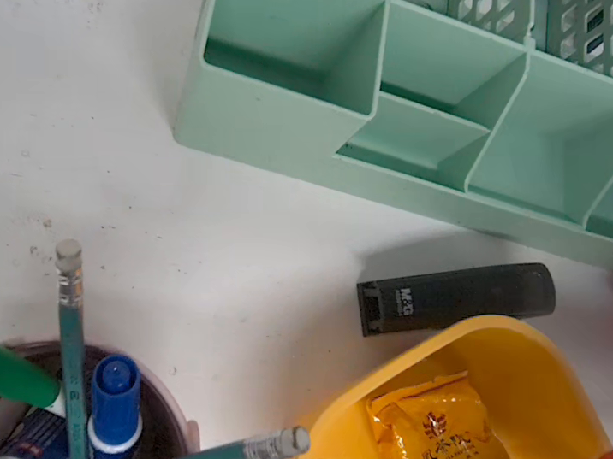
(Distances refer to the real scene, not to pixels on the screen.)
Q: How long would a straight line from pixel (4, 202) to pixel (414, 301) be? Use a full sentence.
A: The actual distance between pixel (4, 202) and pixel (414, 301) is close to 22.4 cm.
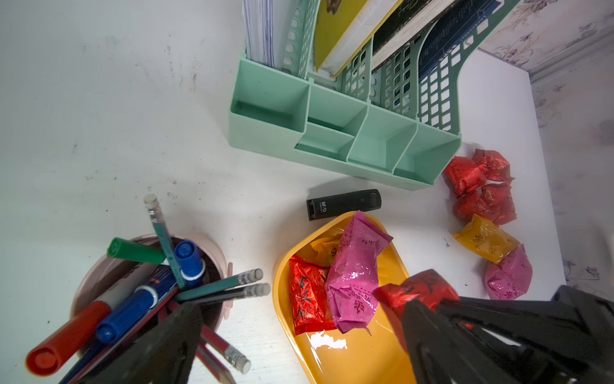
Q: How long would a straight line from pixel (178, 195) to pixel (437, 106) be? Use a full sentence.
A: The actual distance between pixel (178, 195) and pixel (437, 106) is close to 43.9 cm.
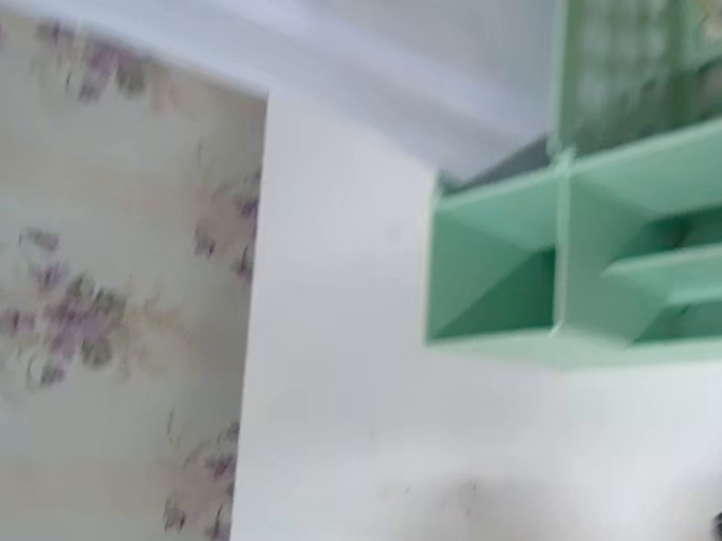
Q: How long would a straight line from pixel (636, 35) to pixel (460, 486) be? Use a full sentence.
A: The actual distance between pixel (636, 35) and pixel (460, 486) is close to 24.4 cm.
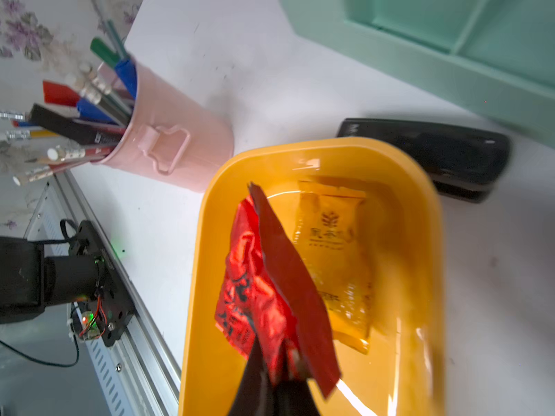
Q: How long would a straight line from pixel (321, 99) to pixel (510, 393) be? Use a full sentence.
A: The actual distance between pixel (321, 99) and pixel (510, 393) is close to 23.3 cm.
